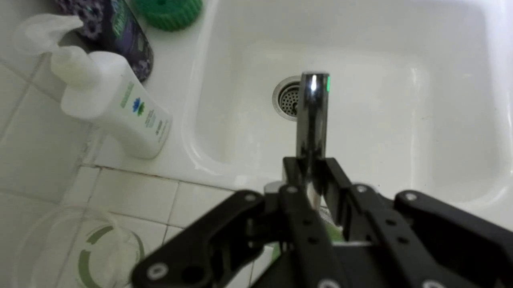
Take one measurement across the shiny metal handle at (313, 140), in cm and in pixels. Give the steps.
Actual size ≈ 1.6 cm
Edges: (296, 139), (325, 141)
Size in the image = √((325 − 296)² + (141 − 139)²) = 29 px
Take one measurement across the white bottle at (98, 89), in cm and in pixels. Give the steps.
Actual size ≈ 19.6 cm
Edges: (23, 22), (162, 145)
Size in the image = √((162 − 23)² + (145 − 22)²) = 186 px
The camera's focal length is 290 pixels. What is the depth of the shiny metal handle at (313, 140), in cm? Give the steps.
Distance = focal length × actual size / size in the image = 290 × 1.6 / 29 = 16.0 cm
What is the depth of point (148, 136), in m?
0.360
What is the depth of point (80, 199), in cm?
38.1
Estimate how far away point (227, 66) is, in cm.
58.2
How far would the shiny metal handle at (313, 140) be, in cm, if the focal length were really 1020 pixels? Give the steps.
Distance = focal length × actual size / size in the image = 1020 × 1.6 / 29 = 56.3 cm
